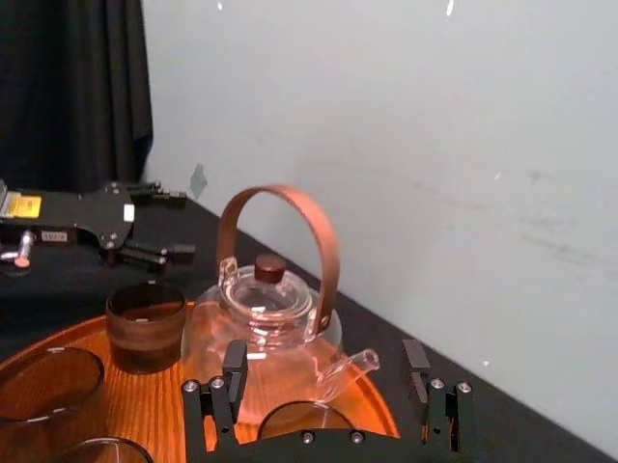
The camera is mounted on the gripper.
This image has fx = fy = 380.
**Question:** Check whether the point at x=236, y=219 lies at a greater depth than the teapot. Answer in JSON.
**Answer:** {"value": true}

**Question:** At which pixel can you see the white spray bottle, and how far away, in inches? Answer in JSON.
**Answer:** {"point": null, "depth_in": null}

